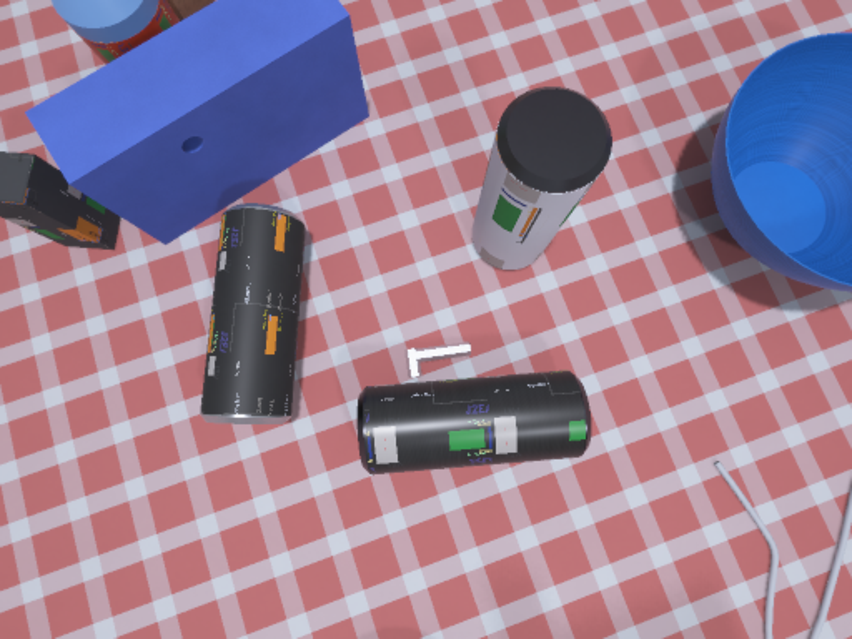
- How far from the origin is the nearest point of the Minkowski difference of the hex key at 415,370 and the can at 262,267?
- 7 centimeters
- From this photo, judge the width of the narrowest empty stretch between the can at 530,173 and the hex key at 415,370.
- 6 centimeters
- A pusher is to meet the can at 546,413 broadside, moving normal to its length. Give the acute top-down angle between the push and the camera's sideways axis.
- 86°
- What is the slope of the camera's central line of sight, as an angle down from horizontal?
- 80°
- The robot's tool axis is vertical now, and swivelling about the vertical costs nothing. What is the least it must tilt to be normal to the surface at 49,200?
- 90°
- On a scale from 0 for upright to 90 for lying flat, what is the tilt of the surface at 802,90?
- 31°
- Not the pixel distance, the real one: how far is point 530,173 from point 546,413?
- 13 centimeters
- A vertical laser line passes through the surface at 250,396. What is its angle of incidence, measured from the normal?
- 22°
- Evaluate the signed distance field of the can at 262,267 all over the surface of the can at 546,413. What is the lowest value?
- 4 centimeters
